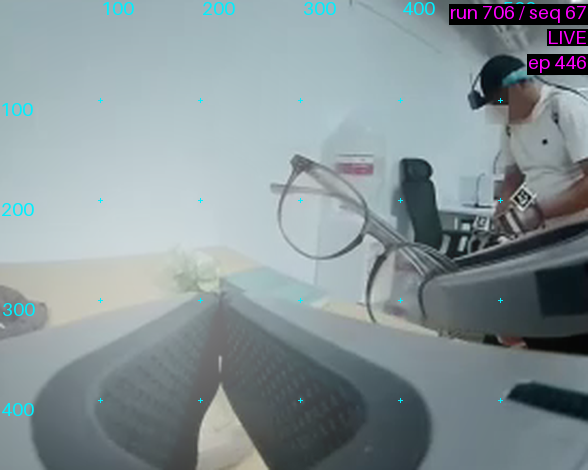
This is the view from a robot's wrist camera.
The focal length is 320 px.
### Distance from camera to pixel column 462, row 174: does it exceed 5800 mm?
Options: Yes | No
No

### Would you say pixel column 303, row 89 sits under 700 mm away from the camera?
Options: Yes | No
No

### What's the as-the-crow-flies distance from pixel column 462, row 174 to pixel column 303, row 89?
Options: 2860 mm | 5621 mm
2860 mm

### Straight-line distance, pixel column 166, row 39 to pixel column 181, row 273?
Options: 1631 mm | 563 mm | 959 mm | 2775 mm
959 mm

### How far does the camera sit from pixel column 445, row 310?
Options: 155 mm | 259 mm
155 mm

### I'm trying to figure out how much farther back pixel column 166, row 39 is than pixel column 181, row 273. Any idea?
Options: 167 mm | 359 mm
167 mm

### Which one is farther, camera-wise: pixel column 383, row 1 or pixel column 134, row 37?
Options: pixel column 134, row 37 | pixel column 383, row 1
pixel column 383, row 1

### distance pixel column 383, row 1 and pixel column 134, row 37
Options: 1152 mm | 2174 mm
2174 mm

